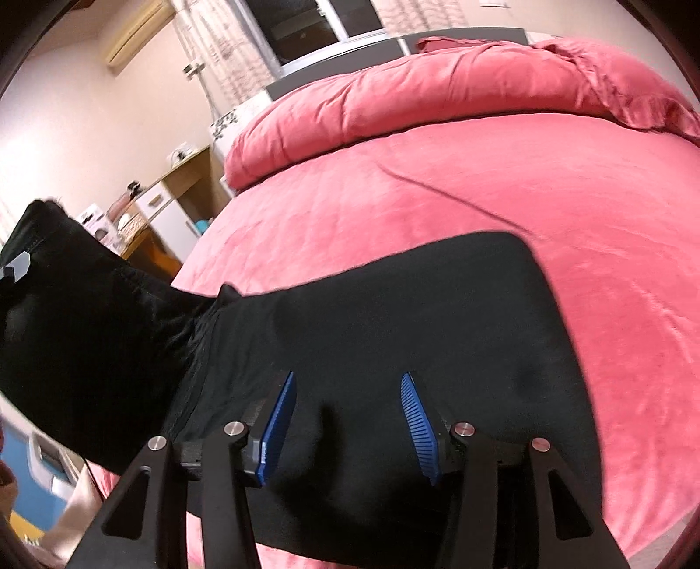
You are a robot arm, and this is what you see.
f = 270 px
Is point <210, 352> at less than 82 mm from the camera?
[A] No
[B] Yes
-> [A]
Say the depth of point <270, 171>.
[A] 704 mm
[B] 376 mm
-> [A]
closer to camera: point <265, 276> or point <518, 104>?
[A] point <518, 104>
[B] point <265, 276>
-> [B]
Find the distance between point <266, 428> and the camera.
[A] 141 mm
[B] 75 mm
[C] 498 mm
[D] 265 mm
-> [B]
